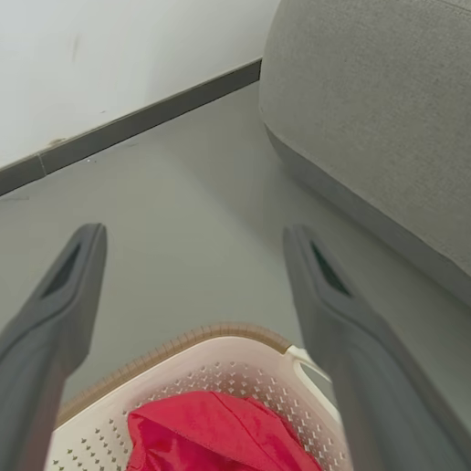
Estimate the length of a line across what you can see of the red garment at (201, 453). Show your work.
Actual size: about 13.8 cm
Opposite edges: (131, 453), (306, 453)
Size in pixels = 306 - 131 = 175 px
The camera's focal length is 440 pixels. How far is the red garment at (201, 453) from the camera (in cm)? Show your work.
Distance from the camera = focal length * actual size / size in pixels = 440 * 13.8 / 175 = 34.7 cm
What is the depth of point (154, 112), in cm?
82.6
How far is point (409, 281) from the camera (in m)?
0.601
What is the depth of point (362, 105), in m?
0.476
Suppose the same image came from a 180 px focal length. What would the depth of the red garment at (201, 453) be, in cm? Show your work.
Distance from the camera = focal length * actual size / size in pixels = 180 * 13.8 / 175 = 14.2 cm
